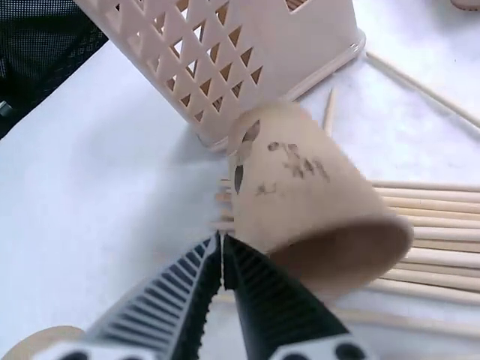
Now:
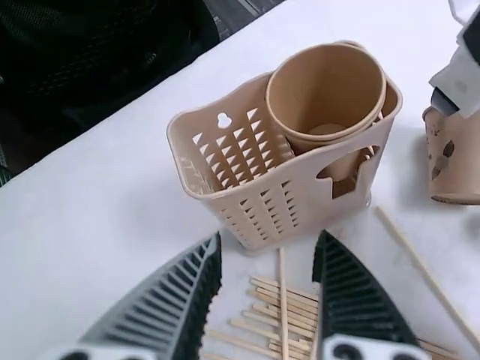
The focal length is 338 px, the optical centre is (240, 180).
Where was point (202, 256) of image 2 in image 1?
on the gripper
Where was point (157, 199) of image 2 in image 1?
[113, 131]
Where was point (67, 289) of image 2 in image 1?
[16, 251]
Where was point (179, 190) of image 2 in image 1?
[136, 115]
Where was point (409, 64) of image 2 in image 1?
out of view
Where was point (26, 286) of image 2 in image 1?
out of view
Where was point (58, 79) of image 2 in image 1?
hidden
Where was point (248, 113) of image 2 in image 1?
out of view
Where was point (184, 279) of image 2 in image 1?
on the gripper
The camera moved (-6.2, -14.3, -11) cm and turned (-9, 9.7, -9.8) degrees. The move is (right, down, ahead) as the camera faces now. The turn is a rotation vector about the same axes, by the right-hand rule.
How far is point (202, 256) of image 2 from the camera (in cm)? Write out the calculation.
Same point in image 1: it moves with the camera, so can't triangulate
Depth by eye: about 11.6 cm
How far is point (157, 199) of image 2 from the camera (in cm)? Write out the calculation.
Same point in image 1: (113, 131)
Lens distortion: small
Corrected for the turn = (113, 131) rotated by (9, -9.7, 9.8) degrees = (52, 39)
Parallax in y = 39 - 199 = -160 px
Pixels from centre = 39 - 180 = -141 px
Depth = (focal length * move down - pixels from centre * move ahead) / parallax = (338 * (-14.3) - (-141) * (-11)) / (-160) = (-4833.4 - 1551) / (-160) = -6384.4 / (-160) = 39.9 cm
